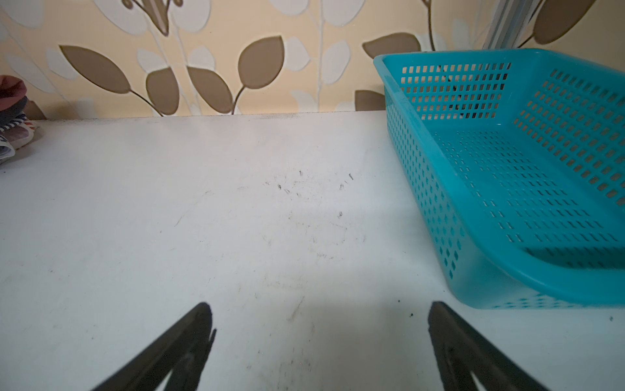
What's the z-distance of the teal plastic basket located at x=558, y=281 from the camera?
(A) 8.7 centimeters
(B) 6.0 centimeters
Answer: A
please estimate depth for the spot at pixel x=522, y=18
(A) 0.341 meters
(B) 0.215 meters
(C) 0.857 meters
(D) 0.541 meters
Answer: A
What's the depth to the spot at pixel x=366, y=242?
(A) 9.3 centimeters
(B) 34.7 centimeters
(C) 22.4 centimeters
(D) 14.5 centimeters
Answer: C
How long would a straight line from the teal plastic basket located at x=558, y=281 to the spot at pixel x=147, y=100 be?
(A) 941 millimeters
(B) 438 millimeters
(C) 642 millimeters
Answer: C
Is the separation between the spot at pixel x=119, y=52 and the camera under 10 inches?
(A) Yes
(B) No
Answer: B
